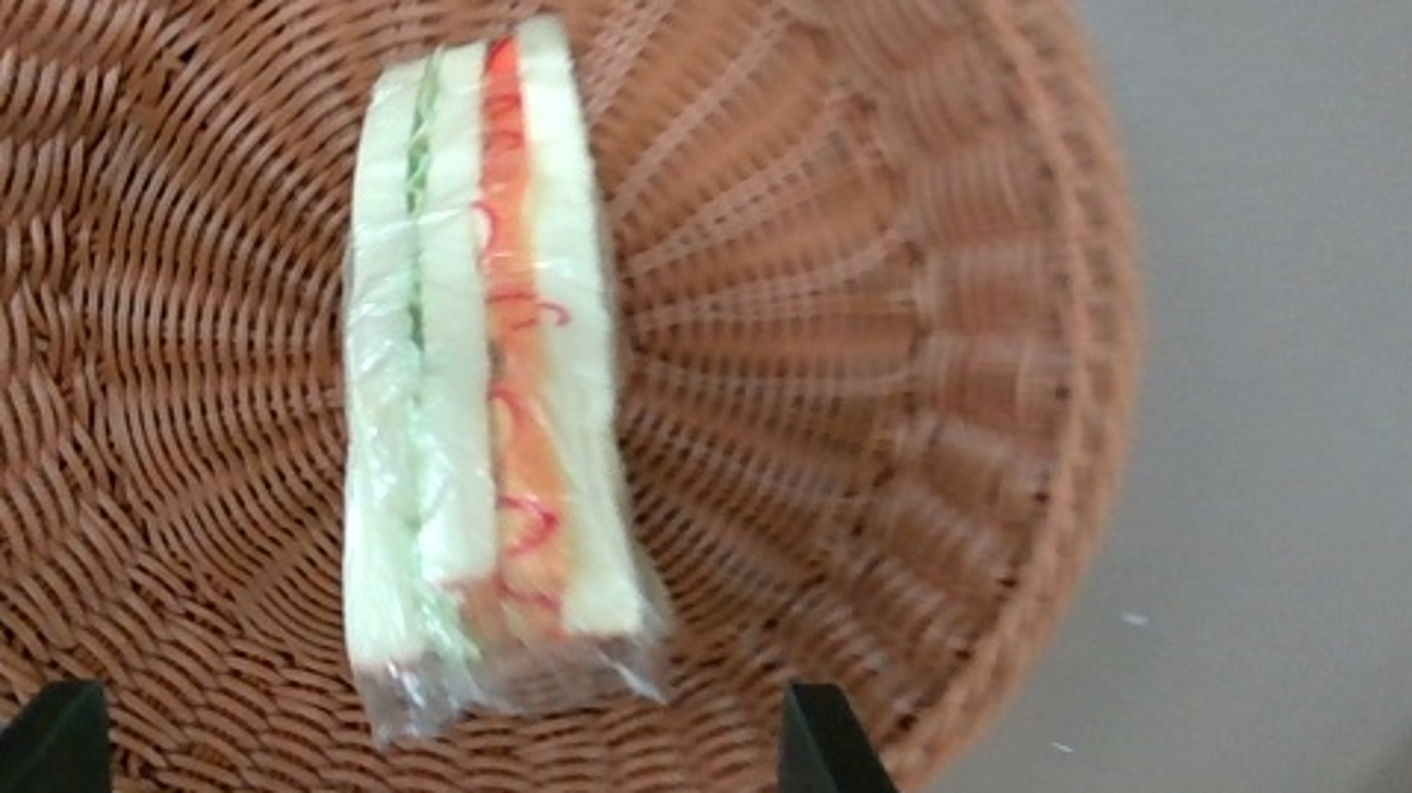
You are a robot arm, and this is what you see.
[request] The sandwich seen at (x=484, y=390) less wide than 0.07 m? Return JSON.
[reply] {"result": true}
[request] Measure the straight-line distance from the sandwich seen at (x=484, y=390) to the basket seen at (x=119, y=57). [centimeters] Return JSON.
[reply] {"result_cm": 14.7}
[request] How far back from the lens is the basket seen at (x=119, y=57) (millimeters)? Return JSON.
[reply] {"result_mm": 282}
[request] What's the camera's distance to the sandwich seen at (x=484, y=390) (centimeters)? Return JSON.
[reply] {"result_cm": 20.2}
